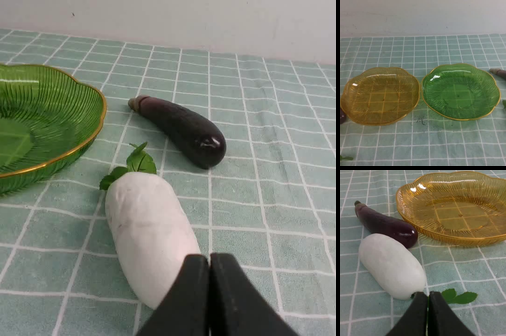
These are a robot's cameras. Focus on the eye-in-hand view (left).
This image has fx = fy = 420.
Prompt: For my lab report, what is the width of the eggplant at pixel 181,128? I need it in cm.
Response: 3.8 cm or so.

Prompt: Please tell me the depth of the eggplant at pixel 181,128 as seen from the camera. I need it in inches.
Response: Around 16.9 in.

